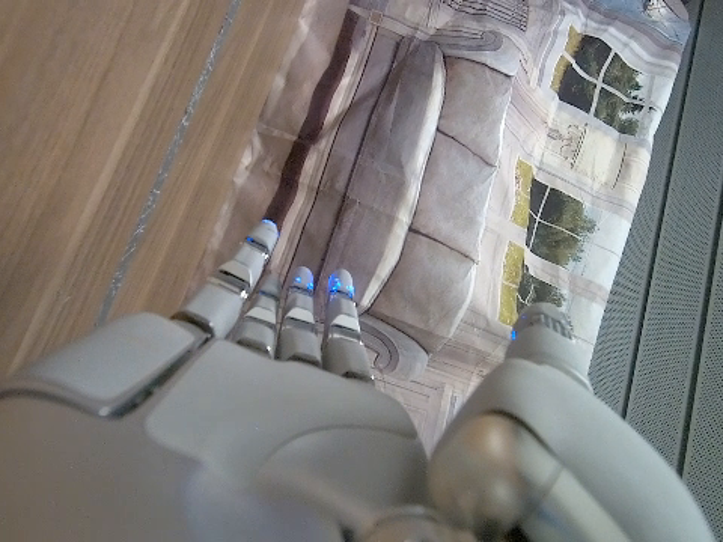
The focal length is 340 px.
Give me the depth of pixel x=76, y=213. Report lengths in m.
About 0.201 metres from the camera.
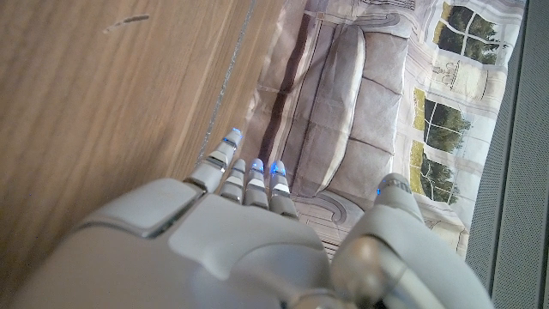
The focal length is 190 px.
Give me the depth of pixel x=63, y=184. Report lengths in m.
About 0.112 metres from the camera.
